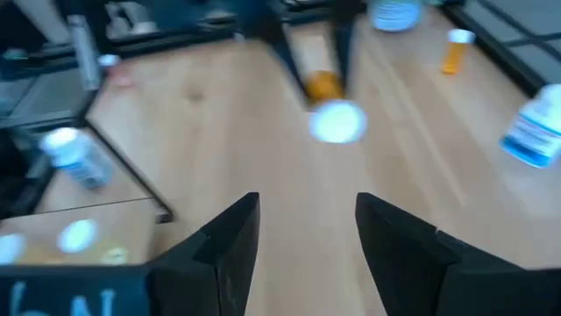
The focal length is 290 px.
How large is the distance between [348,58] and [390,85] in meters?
0.30

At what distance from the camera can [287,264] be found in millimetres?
299

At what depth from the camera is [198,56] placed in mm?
607

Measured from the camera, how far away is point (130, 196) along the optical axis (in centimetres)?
39.1

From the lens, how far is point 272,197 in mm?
354

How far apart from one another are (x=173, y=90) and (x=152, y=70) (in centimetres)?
11.0

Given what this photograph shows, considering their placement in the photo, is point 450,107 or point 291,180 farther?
point 450,107

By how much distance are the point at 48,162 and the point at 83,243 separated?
322 mm

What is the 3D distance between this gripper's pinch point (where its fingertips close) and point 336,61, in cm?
12.3

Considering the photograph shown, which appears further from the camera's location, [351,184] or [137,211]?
[351,184]

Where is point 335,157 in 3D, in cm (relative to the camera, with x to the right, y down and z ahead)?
(7.4, 0.3, 37.8)

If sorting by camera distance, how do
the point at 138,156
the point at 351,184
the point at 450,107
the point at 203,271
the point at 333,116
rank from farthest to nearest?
the point at 138,156 > the point at 450,107 > the point at 351,184 > the point at 333,116 > the point at 203,271

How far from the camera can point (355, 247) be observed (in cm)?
29.9

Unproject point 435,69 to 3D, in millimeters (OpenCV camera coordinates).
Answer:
(255, -140, 458)

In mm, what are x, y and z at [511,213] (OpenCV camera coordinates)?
(246, 62, 295)

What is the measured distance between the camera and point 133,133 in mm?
476

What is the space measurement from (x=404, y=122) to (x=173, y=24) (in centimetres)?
33.6

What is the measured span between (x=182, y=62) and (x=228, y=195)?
36.9 centimetres

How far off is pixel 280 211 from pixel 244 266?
25.6cm

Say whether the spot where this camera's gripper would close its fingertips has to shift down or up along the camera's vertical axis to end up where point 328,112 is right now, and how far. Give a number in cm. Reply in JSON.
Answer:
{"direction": "up", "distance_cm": 4.4}

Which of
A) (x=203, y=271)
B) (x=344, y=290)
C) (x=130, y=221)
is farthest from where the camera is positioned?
(x=130, y=221)

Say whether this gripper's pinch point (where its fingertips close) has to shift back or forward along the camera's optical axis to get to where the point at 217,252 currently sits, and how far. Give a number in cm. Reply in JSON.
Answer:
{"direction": "back", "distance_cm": 4.7}

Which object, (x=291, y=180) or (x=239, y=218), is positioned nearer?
(x=239, y=218)

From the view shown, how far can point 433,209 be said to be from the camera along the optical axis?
31.1 cm

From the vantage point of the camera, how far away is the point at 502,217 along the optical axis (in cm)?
29.4

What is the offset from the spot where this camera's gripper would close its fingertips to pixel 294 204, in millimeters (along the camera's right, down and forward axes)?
(8, 41, 234)

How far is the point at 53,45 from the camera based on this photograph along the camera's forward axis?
69.9 cm
